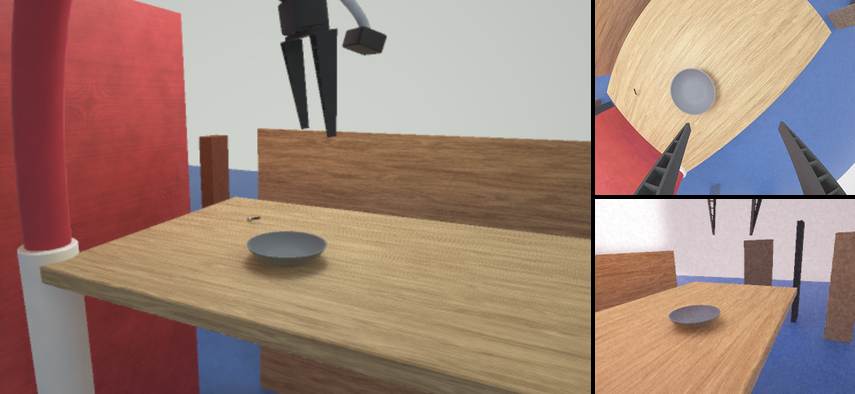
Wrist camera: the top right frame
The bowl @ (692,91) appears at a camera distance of 0.334 m.
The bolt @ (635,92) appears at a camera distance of 0.341 m.
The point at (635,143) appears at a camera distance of 0.478 m.
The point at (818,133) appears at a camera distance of 1.148 m.
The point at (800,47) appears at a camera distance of 0.283 m.
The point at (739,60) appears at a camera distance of 0.307 m.
